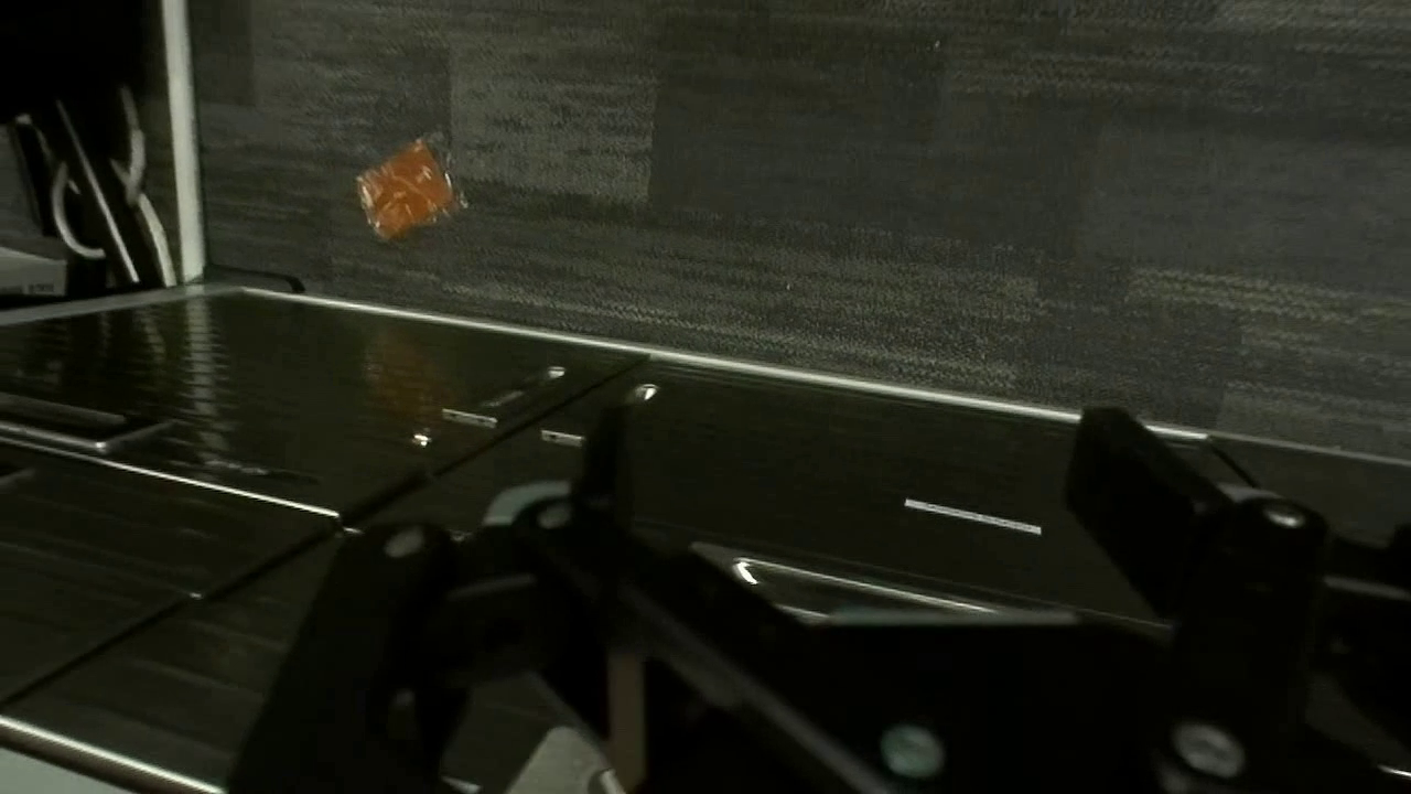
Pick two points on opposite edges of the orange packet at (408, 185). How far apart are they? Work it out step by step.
Physical span ≈ 11.8 cm
Opposite edges: (394, 152), (426, 225)
Span in pixels = √((426 - 394)² + (225 - 152)²) = 80 px
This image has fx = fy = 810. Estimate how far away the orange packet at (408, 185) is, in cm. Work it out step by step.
Depth = focal length · physical span / span in pixels = 810 · 11.8 / 80 = 119.5 cm
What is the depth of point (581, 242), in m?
1.202
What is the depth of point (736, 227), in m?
1.147
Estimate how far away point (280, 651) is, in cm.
35.3
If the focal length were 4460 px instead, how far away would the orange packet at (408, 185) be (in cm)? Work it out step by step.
Depth = focal length · physical span / span in pixels = 4460 · 11.8 / 80 = 657.9 cm
